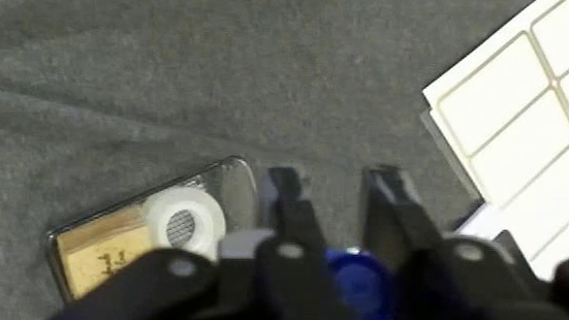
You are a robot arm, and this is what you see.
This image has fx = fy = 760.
the point at (231, 19)-to-point at (518, 116) depth gap	4.6 inches.
range to the point at (565, 8)	24.7 inches.
Euclidean distance the point at (398, 38) to the point at (565, 8)	6.4 inches.
the point at (258, 295) distance from the point at (231, 19)	15.5 inches.
the point at (60, 12)/the point at (398, 38) closer to camera	The point at (60, 12).
point-to-point distance the point at (518, 116)–the point at (60, 12)	14.2 inches.
estimated depth of the point at (150, 300)	4.3 inches.
